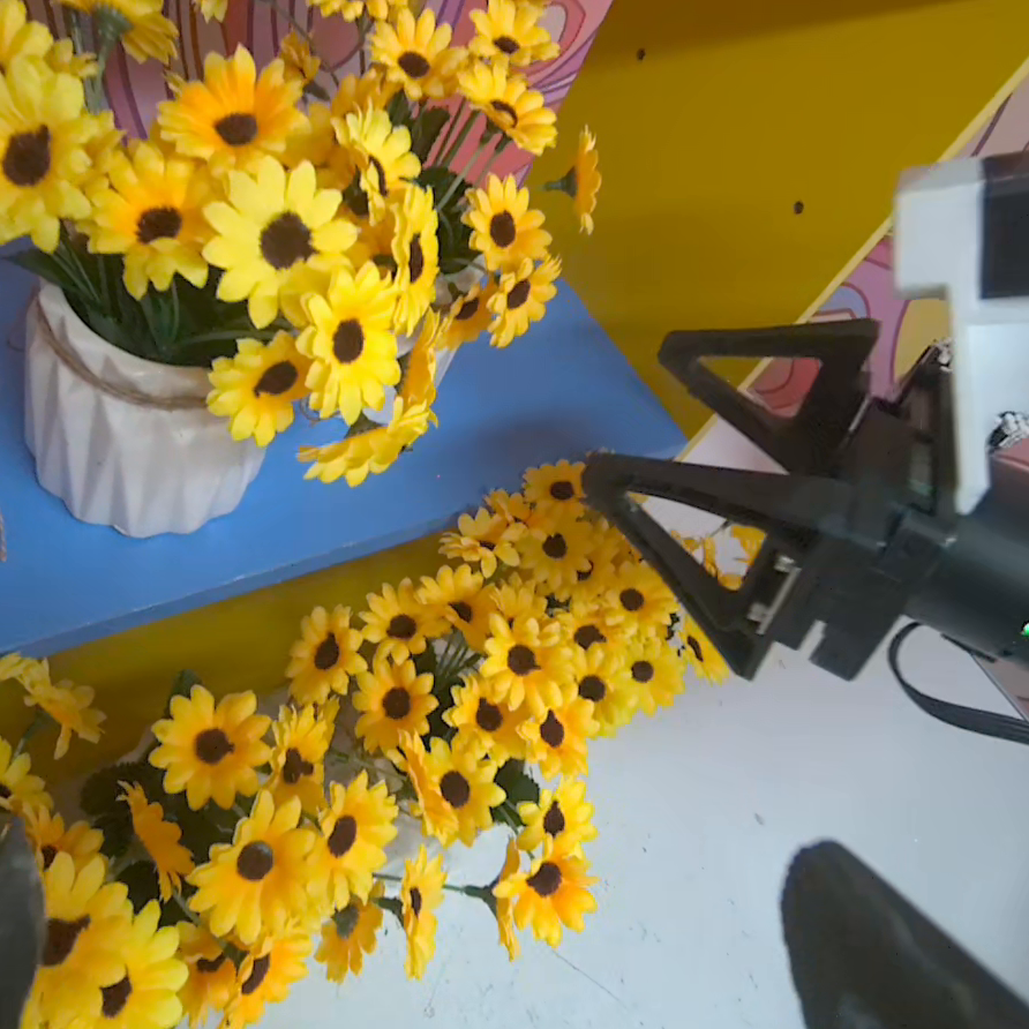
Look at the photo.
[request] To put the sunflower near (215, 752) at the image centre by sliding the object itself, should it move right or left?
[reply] Right.
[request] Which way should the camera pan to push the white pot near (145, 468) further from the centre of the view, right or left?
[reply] Right.
